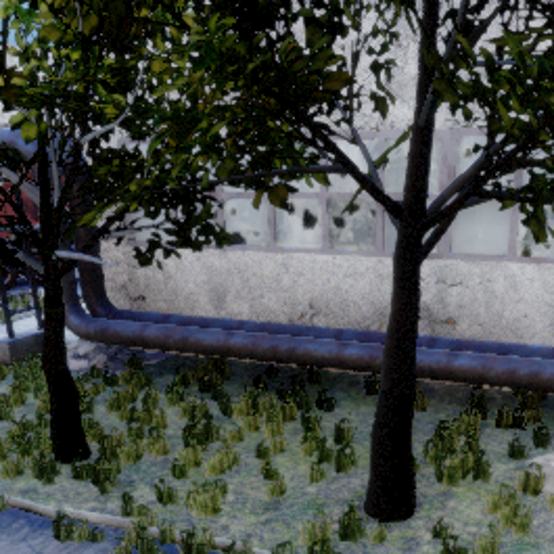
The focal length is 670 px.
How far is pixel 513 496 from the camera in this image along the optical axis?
829 centimetres

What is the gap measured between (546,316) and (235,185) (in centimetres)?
669

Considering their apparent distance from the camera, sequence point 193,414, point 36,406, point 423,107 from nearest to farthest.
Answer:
point 423,107, point 193,414, point 36,406

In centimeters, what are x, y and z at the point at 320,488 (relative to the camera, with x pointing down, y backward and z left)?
(323, -978, -67)

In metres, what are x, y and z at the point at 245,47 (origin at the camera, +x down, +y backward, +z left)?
(-1.93, -6.50, 0.24)

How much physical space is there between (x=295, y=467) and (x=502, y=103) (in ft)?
21.1

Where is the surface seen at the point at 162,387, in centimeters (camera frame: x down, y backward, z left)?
(253, -1493, 253)

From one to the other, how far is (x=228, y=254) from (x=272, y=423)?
224 inches

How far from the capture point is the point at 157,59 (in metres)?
8.62

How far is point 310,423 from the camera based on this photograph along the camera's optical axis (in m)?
11.3

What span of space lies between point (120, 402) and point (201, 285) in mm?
4322

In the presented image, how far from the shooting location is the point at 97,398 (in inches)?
566

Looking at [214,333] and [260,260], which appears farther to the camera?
[260,260]

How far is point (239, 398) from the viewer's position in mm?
14039

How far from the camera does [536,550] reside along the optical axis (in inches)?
306

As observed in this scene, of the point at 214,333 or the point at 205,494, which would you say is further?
the point at 214,333

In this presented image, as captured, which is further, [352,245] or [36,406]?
[352,245]

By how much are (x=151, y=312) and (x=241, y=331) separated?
310 centimetres

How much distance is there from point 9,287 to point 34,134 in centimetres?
2012

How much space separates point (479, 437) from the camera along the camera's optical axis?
430 inches

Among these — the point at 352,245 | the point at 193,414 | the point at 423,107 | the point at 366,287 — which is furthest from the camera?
the point at 352,245

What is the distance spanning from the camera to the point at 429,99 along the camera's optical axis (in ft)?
25.7

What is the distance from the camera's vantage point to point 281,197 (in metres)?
8.08
